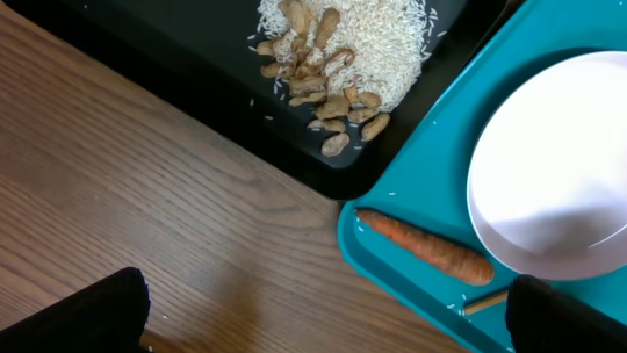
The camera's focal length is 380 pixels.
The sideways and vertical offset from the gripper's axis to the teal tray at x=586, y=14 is 19 centimetres right and 4 centimetres up.
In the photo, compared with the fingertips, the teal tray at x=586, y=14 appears higher.
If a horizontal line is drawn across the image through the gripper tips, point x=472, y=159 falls above it.
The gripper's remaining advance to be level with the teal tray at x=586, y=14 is 22 centimetres.
